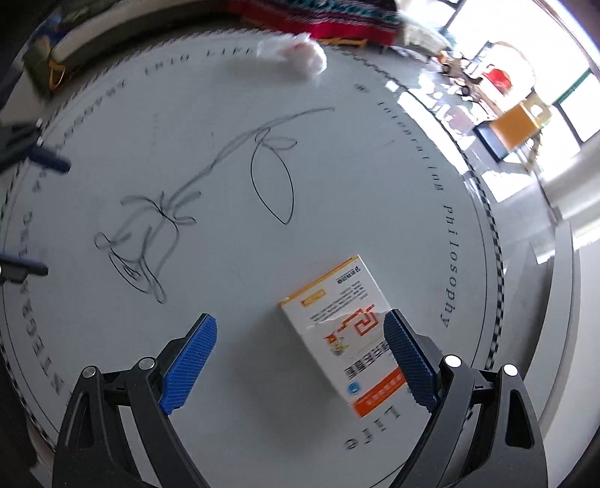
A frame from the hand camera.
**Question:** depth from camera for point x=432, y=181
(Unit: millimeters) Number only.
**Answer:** 230

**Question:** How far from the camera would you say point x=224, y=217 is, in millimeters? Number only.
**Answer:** 163

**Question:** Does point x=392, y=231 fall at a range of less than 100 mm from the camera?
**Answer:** no

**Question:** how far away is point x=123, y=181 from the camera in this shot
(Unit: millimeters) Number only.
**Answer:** 150

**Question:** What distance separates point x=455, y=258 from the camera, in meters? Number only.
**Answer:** 0.205

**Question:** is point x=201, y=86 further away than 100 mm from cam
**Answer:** yes

